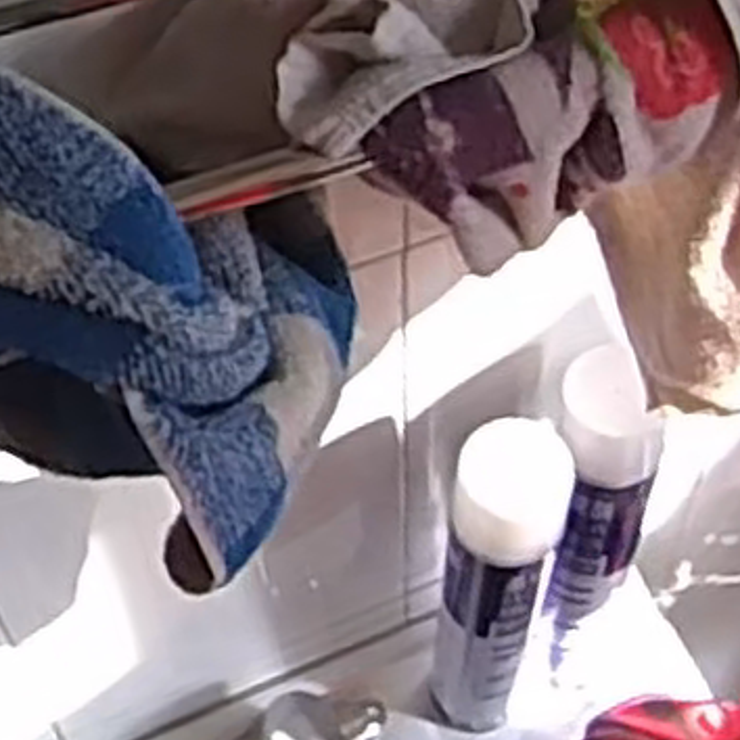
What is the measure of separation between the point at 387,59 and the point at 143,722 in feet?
2.147

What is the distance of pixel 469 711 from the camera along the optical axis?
103.0cm

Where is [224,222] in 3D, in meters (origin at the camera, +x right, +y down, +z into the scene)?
(-0.051, -0.053, 0.530)

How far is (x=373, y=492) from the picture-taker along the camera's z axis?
1061 mm

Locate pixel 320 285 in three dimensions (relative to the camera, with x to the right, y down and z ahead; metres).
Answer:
(-0.018, -0.032, 0.566)

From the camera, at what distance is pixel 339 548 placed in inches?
42.50

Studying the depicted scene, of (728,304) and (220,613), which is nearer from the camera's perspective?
(728,304)

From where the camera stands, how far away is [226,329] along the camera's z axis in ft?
1.502

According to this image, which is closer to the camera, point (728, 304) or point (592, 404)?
point (728, 304)

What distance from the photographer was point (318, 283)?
56.7 cm

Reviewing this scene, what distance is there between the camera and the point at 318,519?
107.8 cm

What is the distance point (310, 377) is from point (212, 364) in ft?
0.202

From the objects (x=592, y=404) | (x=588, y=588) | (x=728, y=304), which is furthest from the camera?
(x=588, y=588)

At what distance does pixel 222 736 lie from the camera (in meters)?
1.045

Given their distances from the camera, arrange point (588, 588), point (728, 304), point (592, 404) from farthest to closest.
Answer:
point (588, 588), point (592, 404), point (728, 304)

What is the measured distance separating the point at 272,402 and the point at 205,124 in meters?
0.114

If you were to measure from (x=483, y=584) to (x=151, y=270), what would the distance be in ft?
1.527

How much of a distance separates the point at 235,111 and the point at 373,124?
0.216ft

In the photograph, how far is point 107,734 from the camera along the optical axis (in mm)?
1018

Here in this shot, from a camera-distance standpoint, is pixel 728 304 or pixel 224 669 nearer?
pixel 728 304

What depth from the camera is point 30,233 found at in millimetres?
416

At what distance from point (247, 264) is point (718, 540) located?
2.642 feet

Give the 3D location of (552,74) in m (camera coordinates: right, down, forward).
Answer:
(0.061, -0.099, 0.491)
